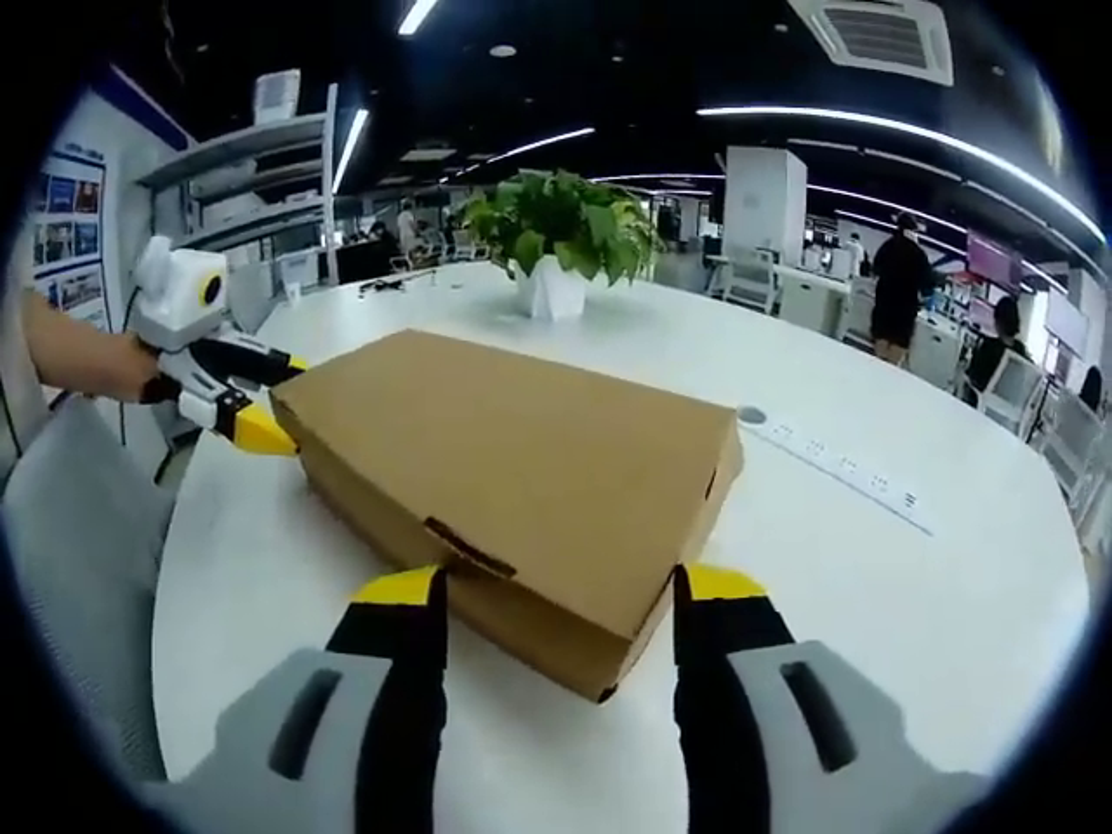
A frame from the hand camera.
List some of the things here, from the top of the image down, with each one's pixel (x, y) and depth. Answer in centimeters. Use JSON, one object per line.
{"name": "green potted plant", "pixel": [551, 233], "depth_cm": 57.2}
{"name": "white office chair", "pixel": [751, 280], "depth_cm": 270.1}
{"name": "white office chair", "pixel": [855, 325], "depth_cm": 206.4}

